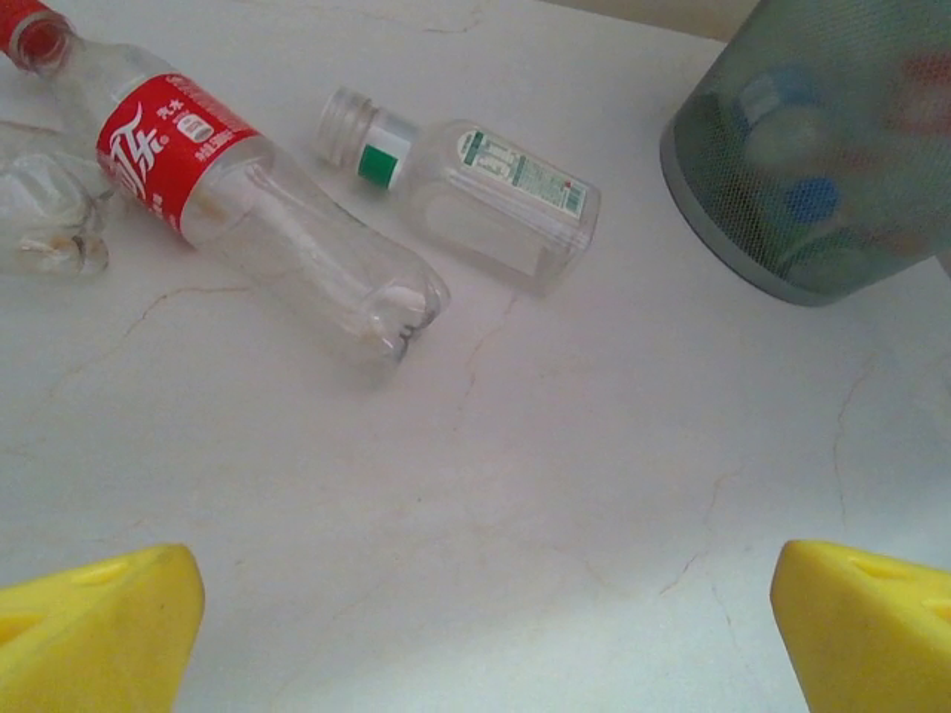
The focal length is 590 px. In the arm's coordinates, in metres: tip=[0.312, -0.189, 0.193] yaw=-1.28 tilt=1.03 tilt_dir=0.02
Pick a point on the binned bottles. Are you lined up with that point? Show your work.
Binned bottles: pixel (810, 201)
Where the gripper would land if lowered straight down: (314, 645)
Gap right in the picture ≈ 0.276 m
Gap up in the picture ≈ 0.263 m
Picture right, in the arm's axes = (cos(yaw), sin(yaw)) = (cos(-1.28), sin(-1.28)) = (0.287, -0.958)
Picture up, in the arm's axes = (-sin(yaw), cos(yaw)) = (0.958, 0.287)
Move = gap right × picture right + gap up × picture up = 0.276 × (0.287, -0.958) + 0.263 × (0.958, 0.287) = (0.331, -0.189) m
Goal = tip + move = (0.312, -0.189) + (0.331, -0.189) = (0.643, -0.378) m
Length of the move = √(0.331² + (-0.189)²) = 0.381 m
Lined up (within 0.02 m)? 0.381 ≥ 0.02, so no
